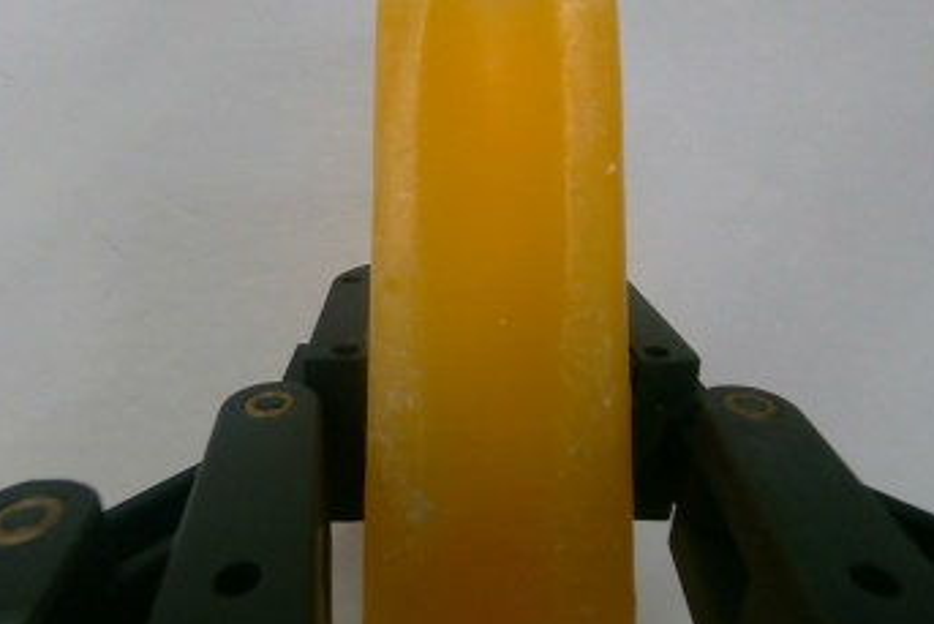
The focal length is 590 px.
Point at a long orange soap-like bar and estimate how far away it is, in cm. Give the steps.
Location: (499, 554)
Endpoints: (371, 326), (624, 326)
Span in the image = 624 - 371 = 253 px
Real span ≈ 3.2 cm
Depth = focal length × real span / span in the image = 590 × 3.2 / 253 = 7.5 cm
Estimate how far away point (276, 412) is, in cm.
7.5
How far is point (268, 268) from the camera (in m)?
0.139
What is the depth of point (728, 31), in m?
0.155
